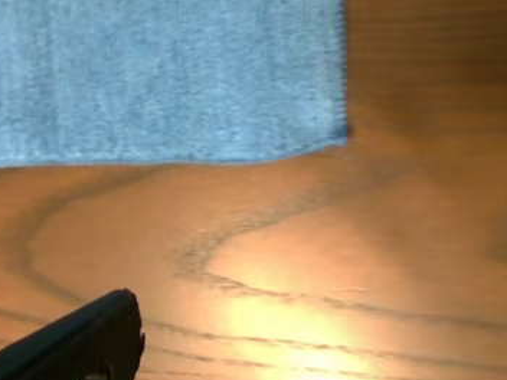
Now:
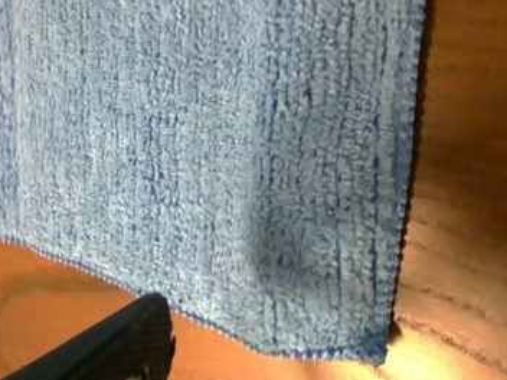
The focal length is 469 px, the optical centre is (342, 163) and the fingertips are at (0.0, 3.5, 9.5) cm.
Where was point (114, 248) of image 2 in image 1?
[151, 137]
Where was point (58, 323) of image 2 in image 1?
[101, 224]
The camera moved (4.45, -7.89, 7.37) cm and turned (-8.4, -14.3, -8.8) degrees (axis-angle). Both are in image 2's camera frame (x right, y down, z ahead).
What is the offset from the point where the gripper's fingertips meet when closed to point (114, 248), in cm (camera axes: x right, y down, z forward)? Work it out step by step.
In image 1: (151, 137)
Lens distortion: small
With the camera's turn undone = (151, 137) rotated by (8.4, 14.3, 8.8) degrees = (285, 52)
Shift in y = 52 - 248 = -196 px
Pixels from centre = 52 - 163 = -111 px
Depth = (focal length × move down - pixels from centre × move ahead) / shift = (469 × (-7.89) - (-111) × 7.37) / (-196) = (-3700.41 - (-818.07)) / (-196) = -2882.34 / (-196) = 14.7 cm
Right of the camera = (x - centre x) × depth / focal length = (114 - 342) × 14.7 / 469 = -7.1 cm
Down from the camera = (y - centre y) × depth / focal length = (248 - 163) × 14.7 / 469 = 2.7 cm
From the fingertips = (right, down, depth) - fingertips = (-7.1, 2.7, 14.7) - (0.0, 3.5, 9.5) = (-7.1, -0.8, 5.2) cm
Would the fingertips close on that exact spot? no
